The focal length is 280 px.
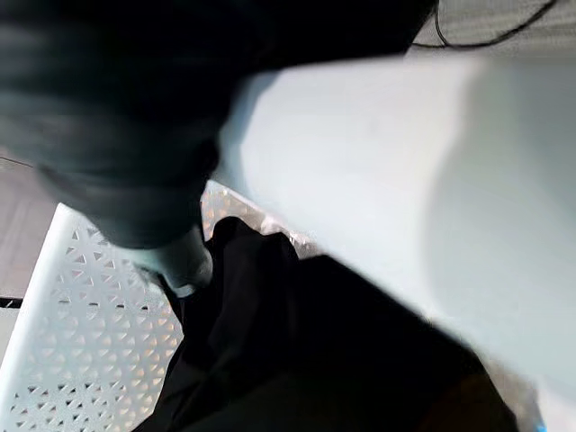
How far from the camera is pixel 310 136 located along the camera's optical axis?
0.066 metres

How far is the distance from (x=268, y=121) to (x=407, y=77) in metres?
0.035

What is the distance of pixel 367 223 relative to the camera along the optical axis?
0.068m

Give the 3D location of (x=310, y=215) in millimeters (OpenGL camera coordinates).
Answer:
(10, 4, -83)

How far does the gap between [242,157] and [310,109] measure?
29mm

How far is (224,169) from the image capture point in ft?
0.303

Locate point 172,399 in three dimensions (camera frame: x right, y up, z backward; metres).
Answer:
(-0.048, -0.080, -0.136)

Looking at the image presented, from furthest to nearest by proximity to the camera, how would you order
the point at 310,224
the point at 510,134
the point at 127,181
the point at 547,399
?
the point at 547,399 → the point at 310,224 → the point at 127,181 → the point at 510,134

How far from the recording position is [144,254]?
8.8 centimetres

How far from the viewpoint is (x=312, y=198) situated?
0.257 ft

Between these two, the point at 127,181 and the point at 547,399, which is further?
the point at 547,399

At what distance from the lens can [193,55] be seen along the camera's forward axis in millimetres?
47

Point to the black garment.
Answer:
(296,361)

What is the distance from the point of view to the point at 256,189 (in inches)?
3.54

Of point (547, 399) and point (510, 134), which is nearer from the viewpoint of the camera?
point (510, 134)

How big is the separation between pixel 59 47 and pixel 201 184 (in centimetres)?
4.2

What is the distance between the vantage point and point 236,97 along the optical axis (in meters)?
0.073

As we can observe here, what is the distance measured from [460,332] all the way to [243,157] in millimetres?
72
